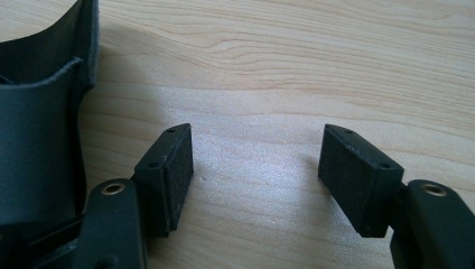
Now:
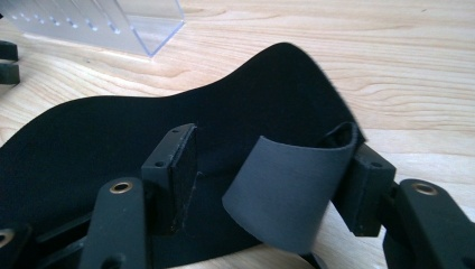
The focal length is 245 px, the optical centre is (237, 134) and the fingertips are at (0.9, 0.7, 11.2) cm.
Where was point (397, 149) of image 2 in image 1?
[240, 111]
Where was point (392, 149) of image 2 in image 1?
[236, 112]
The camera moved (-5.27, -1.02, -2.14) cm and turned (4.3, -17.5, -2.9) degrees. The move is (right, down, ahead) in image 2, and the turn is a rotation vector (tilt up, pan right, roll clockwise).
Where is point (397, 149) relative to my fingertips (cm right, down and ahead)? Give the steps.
In image 1: (240, 111)
Lens distortion: small
Corrected for the turn = (240, 111) rotated by (-4.3, 17.5, 2.9) degrees = (318, 131)
Disparity in x = 318 - 397 = -79 px
Pixels from centre = 318 - 237 = 81 px
Depth = (focal length * move right - pixels from centre * move ahead) / disparity = (245 * (-5.27) - 81 * (-2.14)) / (-79) = (-1291.15 - (-173.34)) / (-79) = -1117.81 / (-79) = 14.1 cm
Right of the camera = (x - centre x) * depth / focal length = (397 - 237) * 14.1 / 245 = 9.2 cm
Down from the camera = (y - centre y) * depth / focal length = (149 - 134) * 14.1 / 245 = 0.9 cm
Offset = (right, down, depth) - fingertips = (9.2, 0.9, 14.1) - (0.9, 0.7, 11.2) = (8.3, 0.2, 2.9) cm
Is that point where the fingertips would close? no
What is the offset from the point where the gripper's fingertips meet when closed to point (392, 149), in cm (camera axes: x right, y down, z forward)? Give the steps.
In image 1: (236, 112)
Lens distortion: small
Corrected for the turn = (236, 112) rotated by (-4.3, 17.5, 2.9) degrees = (314, 132)
Disparity in x = 314 - 392 = -78 px
Pixels from centre = 314 - 237 = 77 px
Depth = (focal length * move right - pixels from centre * move ahead) / disparity = (245 * (-5.27) - 77 * (-2.14)) / (-78) = (-1291.15 - (-164.78)) / (-78) = -1126.37 / (-78) = 14.4 cm
Right of the camera ≈ 9.3 cm
Down from the camera ≈ 0.9 cm
Offset = (right, down, depth) - fingertips = (9.3, 0.9, 14.4) - (0.9, 0.7, 11.2) = (8.4, 0.2, 3.2) cm
Is that point where the fingertips would close? no
